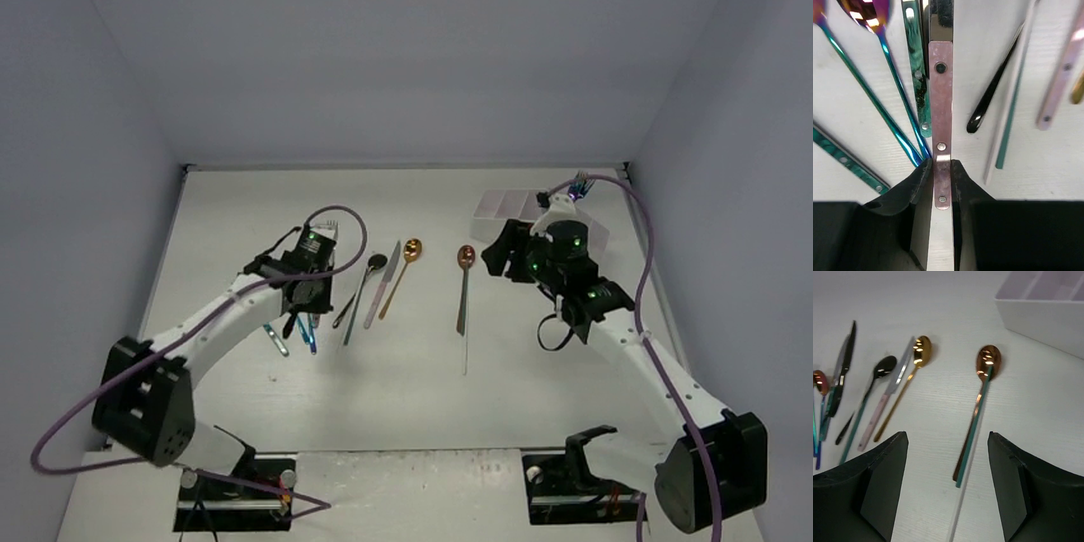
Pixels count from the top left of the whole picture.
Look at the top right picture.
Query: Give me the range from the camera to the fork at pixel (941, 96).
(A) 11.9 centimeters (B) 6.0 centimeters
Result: A
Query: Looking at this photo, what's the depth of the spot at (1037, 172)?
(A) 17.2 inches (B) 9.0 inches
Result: B
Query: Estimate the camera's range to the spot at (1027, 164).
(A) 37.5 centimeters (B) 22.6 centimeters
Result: B
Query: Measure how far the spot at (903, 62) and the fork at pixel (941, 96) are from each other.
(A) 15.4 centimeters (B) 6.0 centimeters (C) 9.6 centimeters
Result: C
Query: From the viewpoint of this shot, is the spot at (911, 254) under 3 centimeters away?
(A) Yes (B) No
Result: B
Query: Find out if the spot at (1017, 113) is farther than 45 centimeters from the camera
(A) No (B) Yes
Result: A
